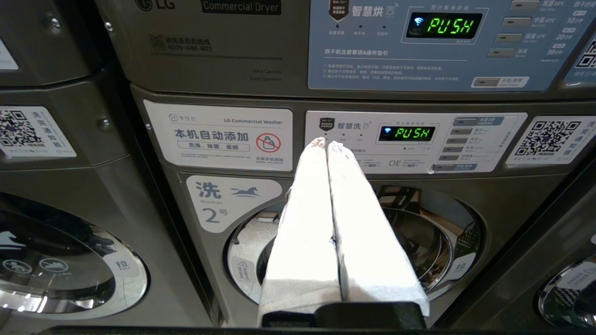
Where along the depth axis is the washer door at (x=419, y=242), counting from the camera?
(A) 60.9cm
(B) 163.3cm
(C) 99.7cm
A
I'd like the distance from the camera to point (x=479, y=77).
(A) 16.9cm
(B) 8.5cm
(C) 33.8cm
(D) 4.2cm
C
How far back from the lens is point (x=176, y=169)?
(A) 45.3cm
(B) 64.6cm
A
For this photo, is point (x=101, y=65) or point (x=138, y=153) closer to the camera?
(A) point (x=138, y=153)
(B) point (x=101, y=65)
B
